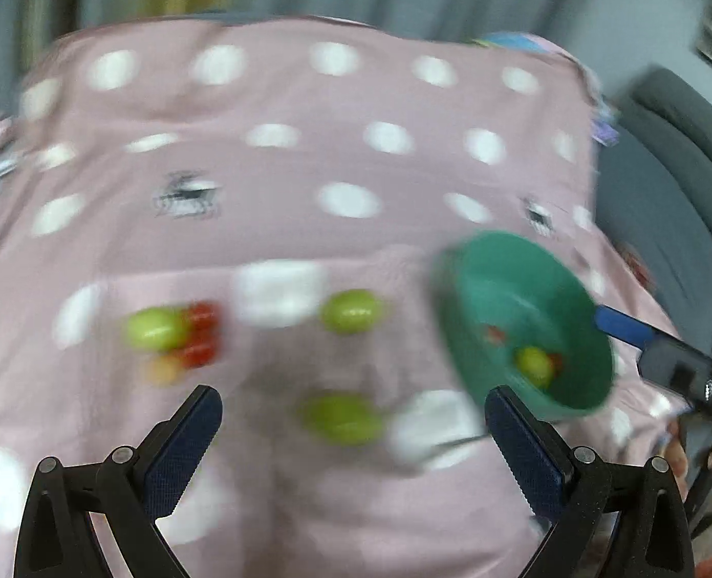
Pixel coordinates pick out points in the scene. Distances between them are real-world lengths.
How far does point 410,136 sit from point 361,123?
0.091 m

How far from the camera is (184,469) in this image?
0.069 meters

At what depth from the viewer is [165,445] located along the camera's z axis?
64 mm

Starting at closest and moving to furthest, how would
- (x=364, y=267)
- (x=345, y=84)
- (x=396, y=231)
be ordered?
(x=364, y=267) < (x=396, y=231) < (x=345, y=84)

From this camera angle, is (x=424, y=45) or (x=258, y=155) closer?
(x=258, y=155)

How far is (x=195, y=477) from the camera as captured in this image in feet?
0.539

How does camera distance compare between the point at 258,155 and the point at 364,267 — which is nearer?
the point at 364,267

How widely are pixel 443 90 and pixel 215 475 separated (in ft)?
2.179

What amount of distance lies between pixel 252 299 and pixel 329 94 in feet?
1.320

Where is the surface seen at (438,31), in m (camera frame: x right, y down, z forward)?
(0.287, -0.899, 0.799)

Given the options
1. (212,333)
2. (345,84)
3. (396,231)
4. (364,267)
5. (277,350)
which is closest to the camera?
(212,333)

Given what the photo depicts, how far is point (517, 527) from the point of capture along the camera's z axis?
6.18 inches

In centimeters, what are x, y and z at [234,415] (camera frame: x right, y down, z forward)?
(-8.8, 9.1, 20.2)

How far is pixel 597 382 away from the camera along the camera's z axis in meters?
0.228

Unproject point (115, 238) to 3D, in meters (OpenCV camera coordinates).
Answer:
(-0.244, -0.053, 0.250)

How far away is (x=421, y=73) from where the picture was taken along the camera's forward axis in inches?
19.39

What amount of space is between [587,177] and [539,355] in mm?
547

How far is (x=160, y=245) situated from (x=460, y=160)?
0.509 meters

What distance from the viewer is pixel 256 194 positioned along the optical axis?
0.353m

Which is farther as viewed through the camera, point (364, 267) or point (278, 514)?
point (364, 267)

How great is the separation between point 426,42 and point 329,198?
0.431 meters

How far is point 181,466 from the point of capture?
0.069 meters

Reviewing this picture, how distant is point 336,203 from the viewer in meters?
0.379
